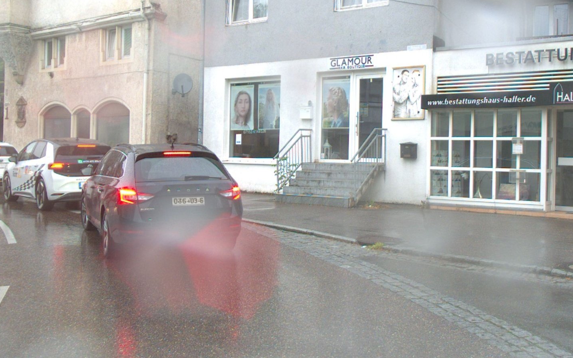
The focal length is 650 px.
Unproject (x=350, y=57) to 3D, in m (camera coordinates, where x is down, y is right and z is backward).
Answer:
(-3.05, 1.69, -16.92)

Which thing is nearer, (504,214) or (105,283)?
(105,283)

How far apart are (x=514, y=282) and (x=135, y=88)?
17.2 m

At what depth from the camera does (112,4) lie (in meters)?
22.7

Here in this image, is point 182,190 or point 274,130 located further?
point 274,130

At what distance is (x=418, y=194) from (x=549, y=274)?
7.92m

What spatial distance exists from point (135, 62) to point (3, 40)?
7131mm

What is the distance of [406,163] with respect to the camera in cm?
1604

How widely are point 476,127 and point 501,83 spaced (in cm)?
118

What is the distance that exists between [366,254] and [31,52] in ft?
70.5

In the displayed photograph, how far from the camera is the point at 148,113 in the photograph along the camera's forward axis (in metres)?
21.8

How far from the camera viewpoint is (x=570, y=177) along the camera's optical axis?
16.6 metres

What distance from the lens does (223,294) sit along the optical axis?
27.4 ft

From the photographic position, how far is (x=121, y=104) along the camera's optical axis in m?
23.1

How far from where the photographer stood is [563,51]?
13.8 meters

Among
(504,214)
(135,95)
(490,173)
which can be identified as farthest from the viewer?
(135,95)

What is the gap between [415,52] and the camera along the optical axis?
15822 millimetres

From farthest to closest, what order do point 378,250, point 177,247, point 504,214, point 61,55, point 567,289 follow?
1. point 61,55
2. point 504,214
3. point 378,250
4. point 177,247
5. point 567,289

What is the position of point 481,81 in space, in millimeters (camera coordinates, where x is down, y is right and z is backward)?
(-2193, 4611, -15126)

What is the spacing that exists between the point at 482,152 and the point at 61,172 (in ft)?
31.5

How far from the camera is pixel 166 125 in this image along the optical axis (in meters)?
22.3

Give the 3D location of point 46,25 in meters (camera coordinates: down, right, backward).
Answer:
(-5.71, -9.34, -25.33)

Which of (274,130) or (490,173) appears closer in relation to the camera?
(490,173)
